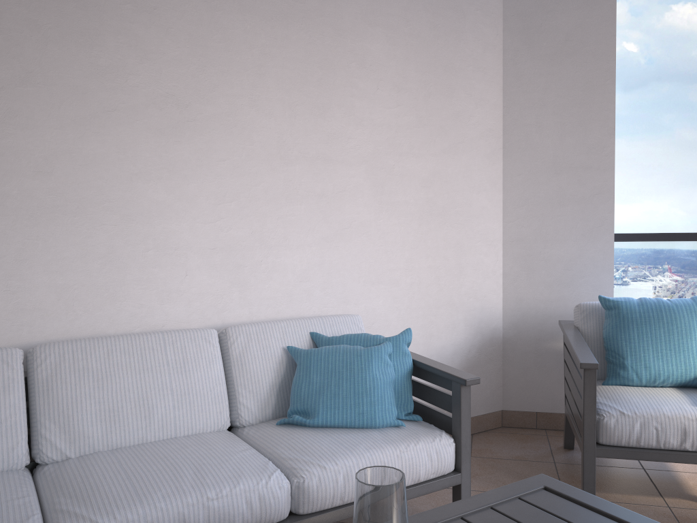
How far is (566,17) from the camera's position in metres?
3.28

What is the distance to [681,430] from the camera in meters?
2.38

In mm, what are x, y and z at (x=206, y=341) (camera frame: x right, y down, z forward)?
(-544, 306, 2312)

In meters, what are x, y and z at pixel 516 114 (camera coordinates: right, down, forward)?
(0.94, -0.82, 3.36)

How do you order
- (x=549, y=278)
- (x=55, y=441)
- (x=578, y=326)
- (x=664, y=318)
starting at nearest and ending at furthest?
1. (x=55, y=441)
2. (x=664, y=318)
3. (x=578, y=326)
4. (x=549, y=278)

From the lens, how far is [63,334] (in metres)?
2.23

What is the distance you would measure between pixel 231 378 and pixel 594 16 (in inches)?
105

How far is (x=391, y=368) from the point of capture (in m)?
2.33

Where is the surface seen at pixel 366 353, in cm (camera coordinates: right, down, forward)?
(7, 35, 231)

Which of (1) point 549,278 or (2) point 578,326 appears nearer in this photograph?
(2) point 578,326

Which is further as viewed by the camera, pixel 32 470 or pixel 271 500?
pixel 32 470

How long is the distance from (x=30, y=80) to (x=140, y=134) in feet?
1.35

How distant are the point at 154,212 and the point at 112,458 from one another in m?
0.95

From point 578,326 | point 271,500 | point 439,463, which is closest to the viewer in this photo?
point 271,500

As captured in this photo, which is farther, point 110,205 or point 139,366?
point 110,205

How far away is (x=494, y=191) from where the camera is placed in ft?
11.0

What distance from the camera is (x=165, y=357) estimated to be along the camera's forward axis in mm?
2200

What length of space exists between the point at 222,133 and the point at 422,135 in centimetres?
107

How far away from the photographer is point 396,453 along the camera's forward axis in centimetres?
205

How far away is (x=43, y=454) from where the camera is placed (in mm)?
1935

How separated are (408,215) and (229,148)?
988mm

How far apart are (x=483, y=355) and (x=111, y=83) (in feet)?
7.57

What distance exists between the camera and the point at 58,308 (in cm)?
222
